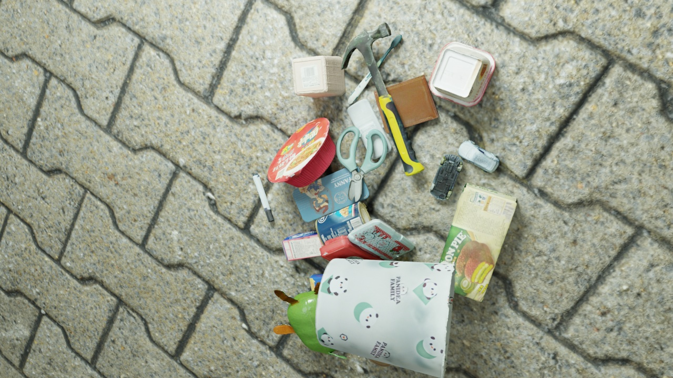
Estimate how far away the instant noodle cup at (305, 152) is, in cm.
110.6
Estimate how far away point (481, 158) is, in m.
1.015
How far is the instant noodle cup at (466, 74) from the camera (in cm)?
96.9
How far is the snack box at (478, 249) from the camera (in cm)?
105.4
